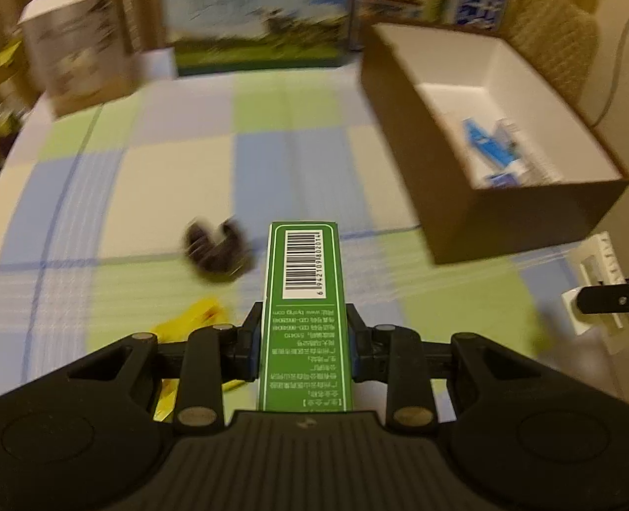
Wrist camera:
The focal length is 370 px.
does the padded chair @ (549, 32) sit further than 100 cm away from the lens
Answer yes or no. no
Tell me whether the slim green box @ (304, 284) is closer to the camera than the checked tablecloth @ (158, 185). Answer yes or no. yes
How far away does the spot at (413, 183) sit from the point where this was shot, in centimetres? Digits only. 38.7
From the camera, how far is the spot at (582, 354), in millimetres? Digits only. 308
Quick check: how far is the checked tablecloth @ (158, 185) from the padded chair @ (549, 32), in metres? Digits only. 0.859
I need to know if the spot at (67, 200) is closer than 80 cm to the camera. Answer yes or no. yes
